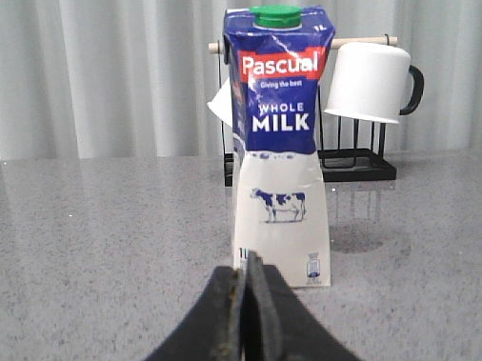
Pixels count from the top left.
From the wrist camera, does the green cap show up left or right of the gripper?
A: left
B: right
B

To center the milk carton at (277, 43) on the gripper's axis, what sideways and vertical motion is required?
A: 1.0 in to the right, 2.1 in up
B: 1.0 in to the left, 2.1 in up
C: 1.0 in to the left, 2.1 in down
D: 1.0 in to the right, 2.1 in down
A

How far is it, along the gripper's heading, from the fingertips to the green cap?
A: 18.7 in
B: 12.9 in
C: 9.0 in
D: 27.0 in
C

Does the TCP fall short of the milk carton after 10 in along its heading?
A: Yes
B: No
B

